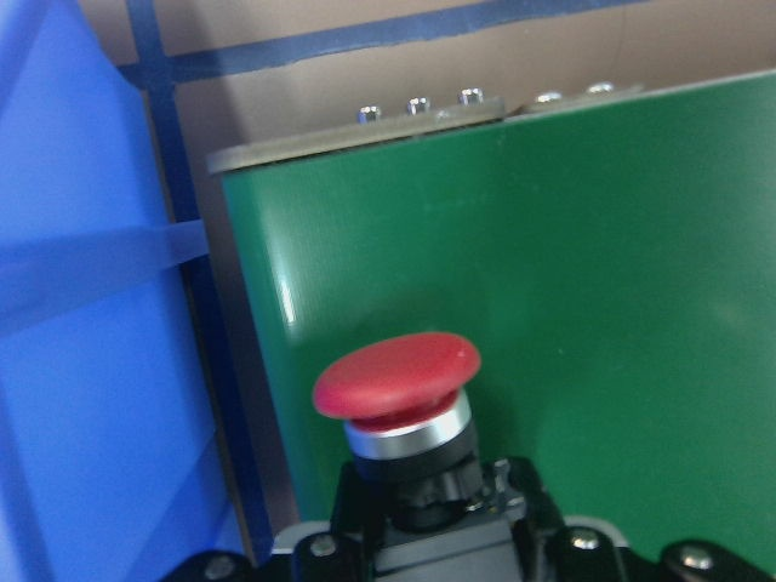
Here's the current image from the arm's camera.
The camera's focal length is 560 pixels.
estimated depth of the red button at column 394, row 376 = 130 mm.
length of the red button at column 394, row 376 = 42 mm.
